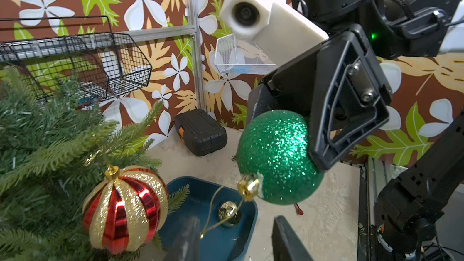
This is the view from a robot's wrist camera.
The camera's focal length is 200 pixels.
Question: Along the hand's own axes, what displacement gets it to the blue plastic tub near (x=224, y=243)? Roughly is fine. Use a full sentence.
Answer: In the tool frame, the blue plastic tub is offset from the fingertips by 26 millimetres to the left, 354 millimetres down and 214 millimetres forward.

